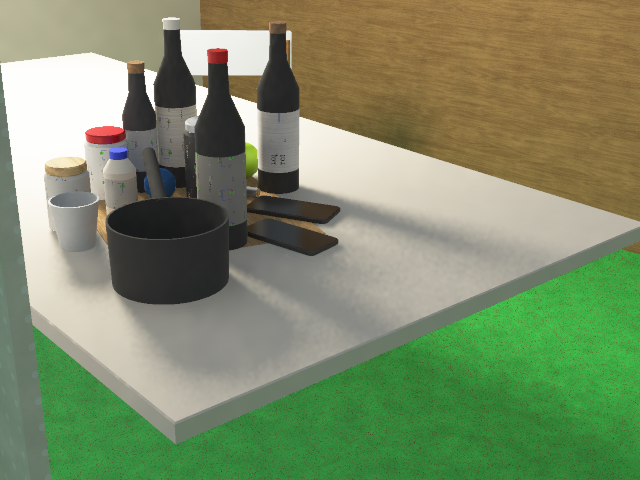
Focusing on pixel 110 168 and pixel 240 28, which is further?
pixel 240 28

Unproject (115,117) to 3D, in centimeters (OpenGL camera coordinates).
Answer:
(-48.6, 29.1, -213.8)

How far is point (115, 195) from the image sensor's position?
1500 millimetres

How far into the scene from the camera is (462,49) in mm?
3786

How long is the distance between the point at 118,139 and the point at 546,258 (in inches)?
29.29

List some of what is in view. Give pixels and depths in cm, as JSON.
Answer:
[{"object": "bottle", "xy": [222, 149], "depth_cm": 132.5}]

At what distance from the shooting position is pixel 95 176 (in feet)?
5.13

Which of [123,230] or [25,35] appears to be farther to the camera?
[25,35]

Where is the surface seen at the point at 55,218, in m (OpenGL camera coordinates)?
(-0.399, 0.032, -1.358)

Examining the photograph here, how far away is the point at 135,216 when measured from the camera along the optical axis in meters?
1.31

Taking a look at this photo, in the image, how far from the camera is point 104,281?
50.41 inches

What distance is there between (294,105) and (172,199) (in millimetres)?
361

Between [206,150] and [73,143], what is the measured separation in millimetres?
704

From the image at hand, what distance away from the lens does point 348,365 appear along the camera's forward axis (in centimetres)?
111.3

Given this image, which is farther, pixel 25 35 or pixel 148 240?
pixel 25 35

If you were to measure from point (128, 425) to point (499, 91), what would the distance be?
2.14 metres

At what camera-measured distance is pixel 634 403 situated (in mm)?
2504

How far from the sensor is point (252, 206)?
5.081 ft
